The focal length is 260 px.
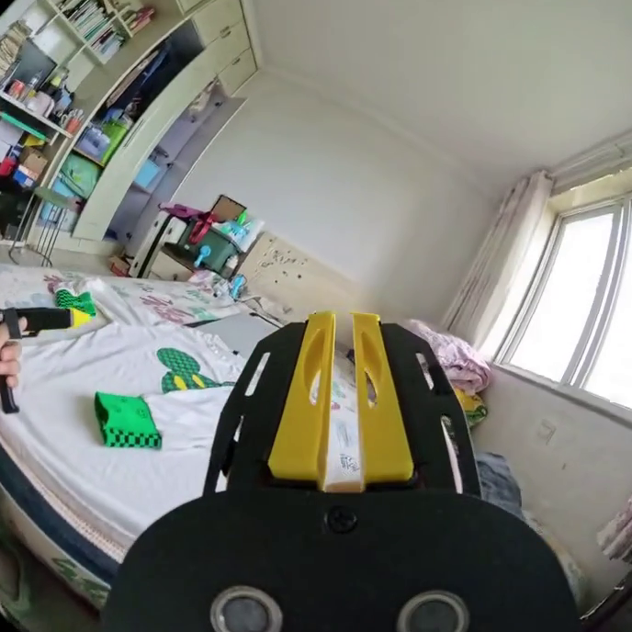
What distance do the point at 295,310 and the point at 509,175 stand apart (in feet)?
11.22

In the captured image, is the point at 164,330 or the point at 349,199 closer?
the point at 164,330

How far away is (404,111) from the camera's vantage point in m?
2.76

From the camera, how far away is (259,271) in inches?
125.90

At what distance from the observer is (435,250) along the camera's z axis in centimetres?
317.2

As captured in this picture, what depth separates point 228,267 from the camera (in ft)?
9.53

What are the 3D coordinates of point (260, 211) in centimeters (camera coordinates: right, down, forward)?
(-73.1, -134.0, 318.3)

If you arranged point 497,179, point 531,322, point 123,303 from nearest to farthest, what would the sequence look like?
point 123,303 < point 531,322 < point 497,179

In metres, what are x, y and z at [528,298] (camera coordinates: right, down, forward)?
(2.078, -0.190, 2.013)

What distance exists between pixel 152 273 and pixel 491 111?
413.7cm

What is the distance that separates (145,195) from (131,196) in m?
0.21

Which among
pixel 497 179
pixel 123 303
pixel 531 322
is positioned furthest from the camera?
pixel 497 179

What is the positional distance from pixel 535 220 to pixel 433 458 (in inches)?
126.83

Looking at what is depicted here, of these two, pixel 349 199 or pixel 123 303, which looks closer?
pixel 123 303

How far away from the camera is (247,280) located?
10.299 ft

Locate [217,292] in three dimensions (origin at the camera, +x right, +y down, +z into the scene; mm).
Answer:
(-901, -214, 2282)

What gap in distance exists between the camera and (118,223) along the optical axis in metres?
3.04

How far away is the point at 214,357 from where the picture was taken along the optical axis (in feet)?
3.22

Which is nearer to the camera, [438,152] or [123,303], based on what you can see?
[123,303]

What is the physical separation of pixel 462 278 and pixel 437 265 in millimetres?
405

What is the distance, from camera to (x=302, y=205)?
125.35 inches

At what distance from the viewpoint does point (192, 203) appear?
122.87 inches

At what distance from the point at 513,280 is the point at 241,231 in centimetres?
306.5
